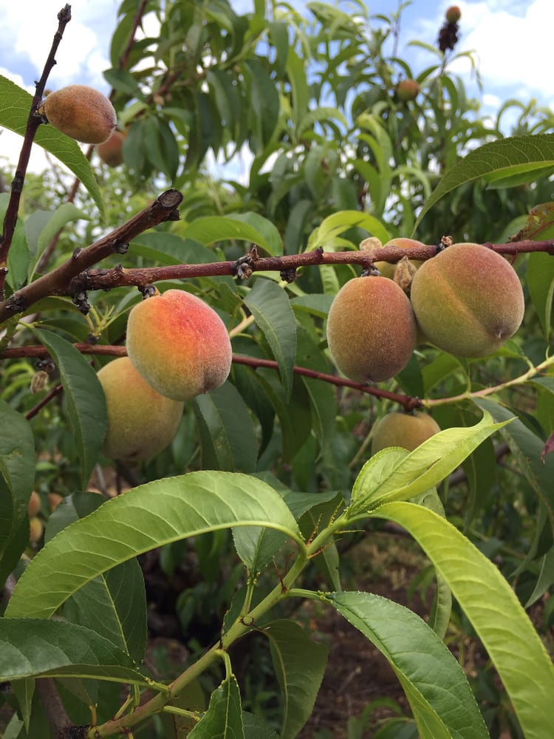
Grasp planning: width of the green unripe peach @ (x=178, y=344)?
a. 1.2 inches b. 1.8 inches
b
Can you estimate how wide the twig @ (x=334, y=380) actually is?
0.2 inches.
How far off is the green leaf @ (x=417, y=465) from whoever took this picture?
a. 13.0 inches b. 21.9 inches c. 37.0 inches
a
